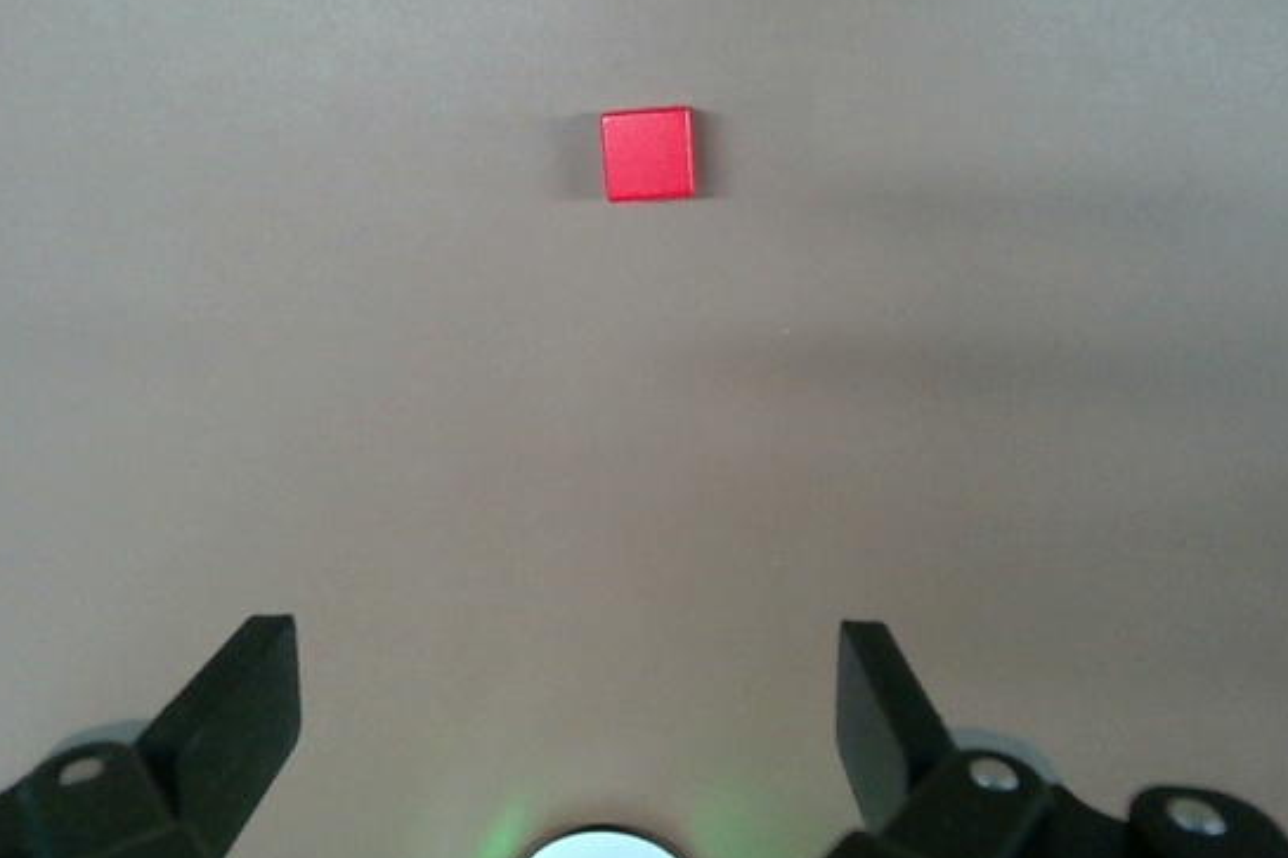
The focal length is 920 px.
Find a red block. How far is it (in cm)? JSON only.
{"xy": [648, 143], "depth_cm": 50.9}
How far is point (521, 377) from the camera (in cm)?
60.4
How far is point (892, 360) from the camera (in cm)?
58.9
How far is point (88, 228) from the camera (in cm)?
59.0
